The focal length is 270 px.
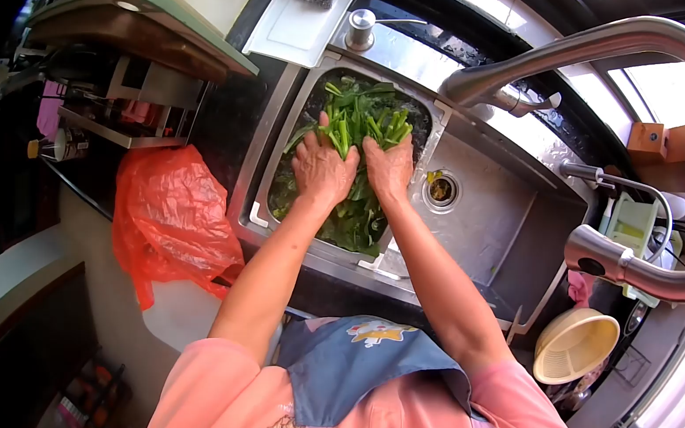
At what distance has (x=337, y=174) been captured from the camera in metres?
0.421

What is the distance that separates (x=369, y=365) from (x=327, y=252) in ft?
0.850

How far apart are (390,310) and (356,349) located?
0.185 m

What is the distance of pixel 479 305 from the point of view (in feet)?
0.998

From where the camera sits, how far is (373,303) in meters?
0.499

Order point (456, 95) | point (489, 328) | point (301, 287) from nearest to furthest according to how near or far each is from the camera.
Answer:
point (489, 328)
point (456, 95)
point (301, 287)

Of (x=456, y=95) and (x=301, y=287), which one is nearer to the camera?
(x=456, y=95)

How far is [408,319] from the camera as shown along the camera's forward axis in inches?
19.78

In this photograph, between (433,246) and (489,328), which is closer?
(489,328)

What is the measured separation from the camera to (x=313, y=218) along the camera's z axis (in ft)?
1.296

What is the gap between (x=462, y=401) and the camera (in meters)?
0.191

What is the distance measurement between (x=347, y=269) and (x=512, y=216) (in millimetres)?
534

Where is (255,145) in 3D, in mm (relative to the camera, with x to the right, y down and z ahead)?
(-150, -115, 435)

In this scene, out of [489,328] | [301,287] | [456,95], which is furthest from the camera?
[301,287]

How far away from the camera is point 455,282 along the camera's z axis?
319 mm

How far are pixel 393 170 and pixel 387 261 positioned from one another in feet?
0.805

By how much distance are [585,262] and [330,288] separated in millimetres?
415

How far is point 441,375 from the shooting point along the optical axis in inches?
10.43

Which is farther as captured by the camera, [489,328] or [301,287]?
[301,287]

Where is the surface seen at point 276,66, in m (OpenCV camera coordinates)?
(-0.118, -0.247, 0.400)

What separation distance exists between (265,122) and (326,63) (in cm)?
14.9

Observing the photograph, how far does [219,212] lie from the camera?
0.391 metres

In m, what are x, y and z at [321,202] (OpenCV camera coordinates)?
(-0.031, -0.017, 0.400)
